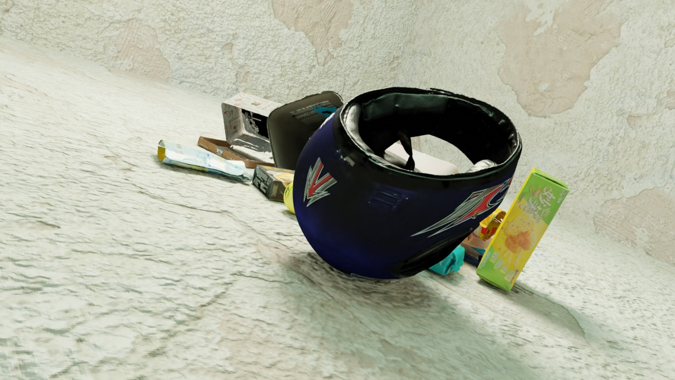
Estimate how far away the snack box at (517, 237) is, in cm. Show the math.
Endpoints: (551, 176), (488, 282)
Actual size ~ 22.9 cm
Apparent size = sqrt((551 - 488)**2 + (282 - 176)**2) = 123 px
Focal length ~ 480 px
Depth = focal length * actual size / apparent size = 480 * 22.9 / 123 = 89.4 cm
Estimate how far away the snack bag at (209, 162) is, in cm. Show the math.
Endpoints: (157, 150), (248, 172)
Actual size ~ 19.0 cm
Apparent size = sqrt((248 - 157)**2 + (172 - 150)**2) = 94 px
Depth = focal length * actual size / apparent size = 480 * 19.0 / 94 = 97.0 cm
